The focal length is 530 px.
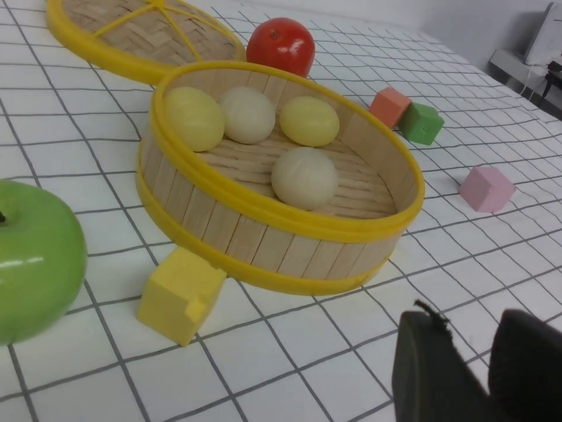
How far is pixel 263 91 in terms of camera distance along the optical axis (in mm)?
488

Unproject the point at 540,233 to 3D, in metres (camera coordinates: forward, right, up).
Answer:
(0.565, 0.269, -0.024)

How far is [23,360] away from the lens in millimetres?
255

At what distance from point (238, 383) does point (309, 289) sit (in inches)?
3.61

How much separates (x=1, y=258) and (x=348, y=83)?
0.57 metres

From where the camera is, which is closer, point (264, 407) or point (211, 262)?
point (264, 407)

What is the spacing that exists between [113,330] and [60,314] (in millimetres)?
43

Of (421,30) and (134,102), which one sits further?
(421,30)

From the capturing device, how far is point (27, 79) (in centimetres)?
44.3

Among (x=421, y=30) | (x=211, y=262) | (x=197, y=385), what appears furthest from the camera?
(x=421, y=30)

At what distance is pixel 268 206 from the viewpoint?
0.32 meters

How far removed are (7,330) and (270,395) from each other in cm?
13.9

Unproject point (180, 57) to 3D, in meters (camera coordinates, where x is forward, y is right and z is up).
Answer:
(0.541, -0.103, 0.157)

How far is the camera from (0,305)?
223 mm

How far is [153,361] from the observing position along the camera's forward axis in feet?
0.92

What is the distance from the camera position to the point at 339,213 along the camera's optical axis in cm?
40.5

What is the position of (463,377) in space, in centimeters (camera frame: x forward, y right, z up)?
(9.1, 3.1, -2.8)

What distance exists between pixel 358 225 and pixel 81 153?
0.703 ft

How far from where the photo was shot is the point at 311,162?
0.39 meters

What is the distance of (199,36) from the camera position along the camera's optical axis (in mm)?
584

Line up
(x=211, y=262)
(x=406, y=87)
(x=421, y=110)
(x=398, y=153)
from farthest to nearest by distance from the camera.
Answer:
(x=406, y=87) → (x=421, y=110) → (x=398, y=153) → (x=211, y=262)

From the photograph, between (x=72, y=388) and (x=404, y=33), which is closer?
(x=72, y=388)

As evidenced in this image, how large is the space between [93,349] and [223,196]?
0.11 meters
